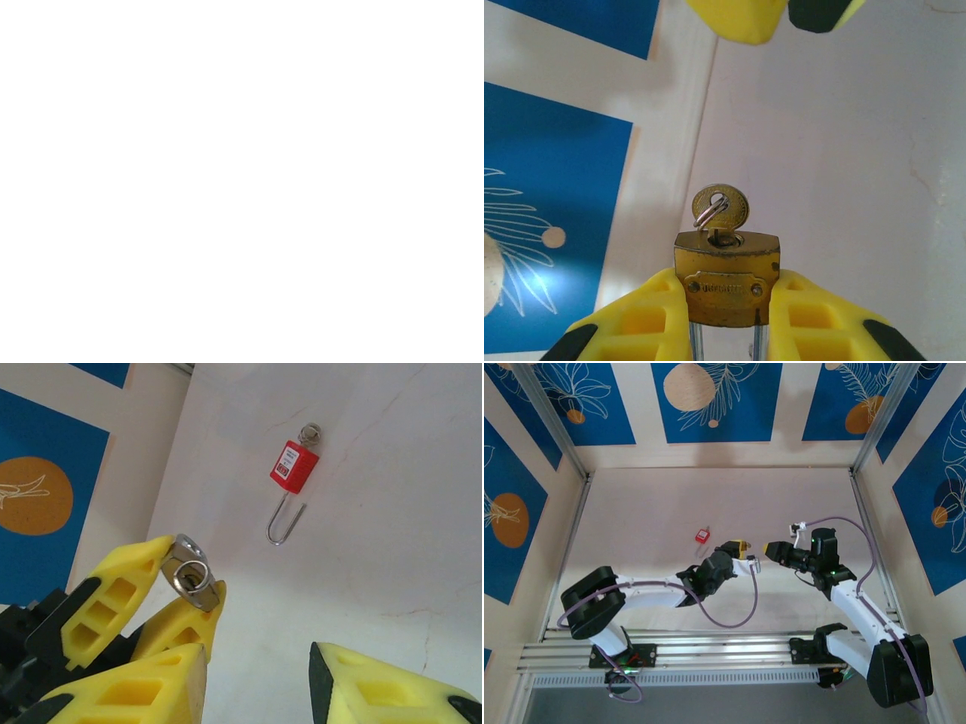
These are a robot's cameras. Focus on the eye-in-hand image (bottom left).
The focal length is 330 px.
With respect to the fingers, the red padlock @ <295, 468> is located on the right.
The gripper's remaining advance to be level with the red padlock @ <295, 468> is 0.266 metres.
